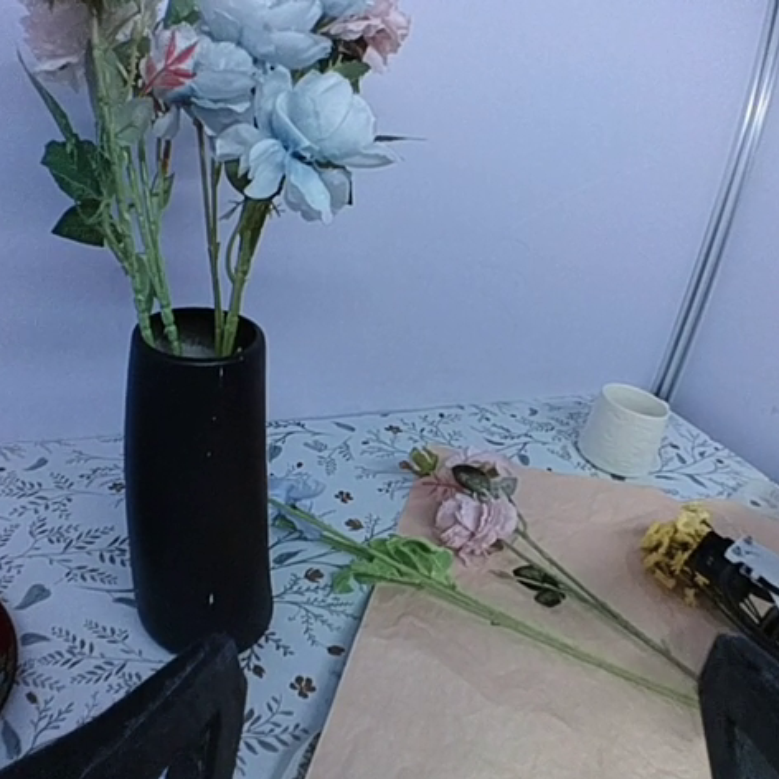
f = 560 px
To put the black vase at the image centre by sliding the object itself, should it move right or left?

right

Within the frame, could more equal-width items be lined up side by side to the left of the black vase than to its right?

no

